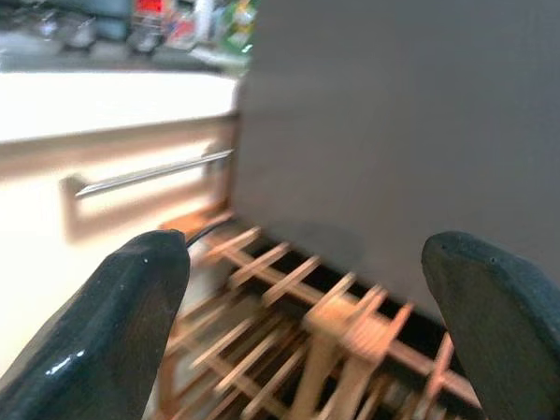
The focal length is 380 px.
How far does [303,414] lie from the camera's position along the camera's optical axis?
0.446 metres

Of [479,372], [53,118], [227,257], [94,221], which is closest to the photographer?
[479,372]

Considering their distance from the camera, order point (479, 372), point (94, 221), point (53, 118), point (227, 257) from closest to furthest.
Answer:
1. point (479, 372)
2. point (53, 118)
3. point (94, 221)
4. point (227, 257)

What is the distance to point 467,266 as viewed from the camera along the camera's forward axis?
8.3 cm

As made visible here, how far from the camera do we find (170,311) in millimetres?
88

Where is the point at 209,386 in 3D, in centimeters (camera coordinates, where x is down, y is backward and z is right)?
(29.1, -63.2, -11.6)

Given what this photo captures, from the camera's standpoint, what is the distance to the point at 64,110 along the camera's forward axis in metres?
0.291

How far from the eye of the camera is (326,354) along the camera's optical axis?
1.243ft

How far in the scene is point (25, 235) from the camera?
31.0cm

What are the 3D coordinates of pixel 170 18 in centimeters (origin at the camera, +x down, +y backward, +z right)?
(-38.3, -75.9, -21.9)

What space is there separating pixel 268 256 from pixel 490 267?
1.245ft

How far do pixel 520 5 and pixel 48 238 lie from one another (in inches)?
16.22

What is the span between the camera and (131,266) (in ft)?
0.236

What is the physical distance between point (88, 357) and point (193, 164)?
38.5 cm

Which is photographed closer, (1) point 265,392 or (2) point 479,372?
(2) point 479,372

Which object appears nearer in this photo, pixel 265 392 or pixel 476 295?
pixel 476 295

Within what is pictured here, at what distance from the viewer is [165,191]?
0.415 meters

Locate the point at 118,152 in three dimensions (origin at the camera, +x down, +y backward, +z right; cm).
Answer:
(-5.3, -34.8, -14.7)

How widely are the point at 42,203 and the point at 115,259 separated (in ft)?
0.935

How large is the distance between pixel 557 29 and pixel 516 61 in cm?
2.9

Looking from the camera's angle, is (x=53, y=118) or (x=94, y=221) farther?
(x=94, y=221)

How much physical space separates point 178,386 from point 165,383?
0.030 m

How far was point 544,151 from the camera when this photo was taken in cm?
29.7
